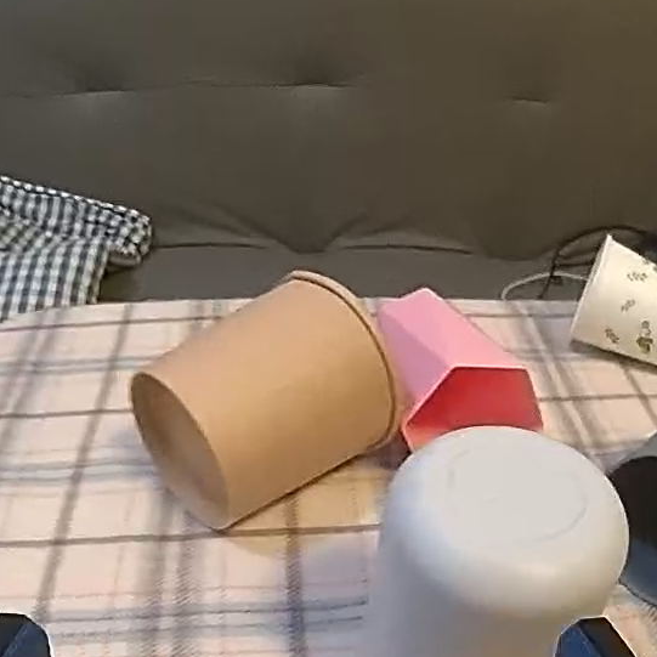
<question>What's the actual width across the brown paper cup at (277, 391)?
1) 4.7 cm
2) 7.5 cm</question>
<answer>2) 7.5 cm</answer>
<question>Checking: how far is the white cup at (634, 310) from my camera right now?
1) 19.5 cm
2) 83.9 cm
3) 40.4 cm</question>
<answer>3) 40.4 cm</answer>
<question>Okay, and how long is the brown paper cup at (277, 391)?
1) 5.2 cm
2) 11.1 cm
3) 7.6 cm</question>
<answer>2) 11.1 cm</answer>
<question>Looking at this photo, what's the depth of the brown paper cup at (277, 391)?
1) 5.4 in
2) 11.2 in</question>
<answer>2) 11.2 in</answer>
